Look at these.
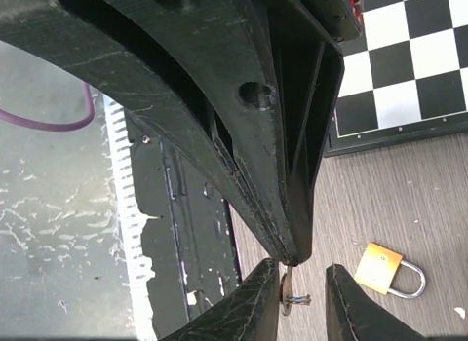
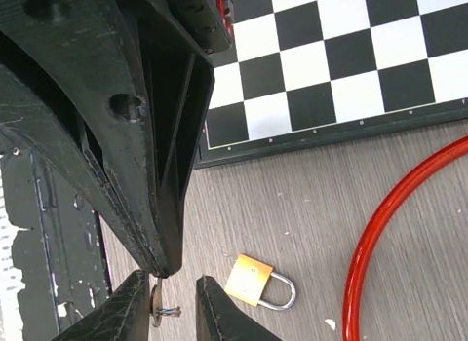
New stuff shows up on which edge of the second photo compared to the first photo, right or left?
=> right
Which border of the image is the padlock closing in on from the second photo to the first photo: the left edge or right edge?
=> right edge
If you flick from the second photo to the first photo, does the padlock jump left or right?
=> right
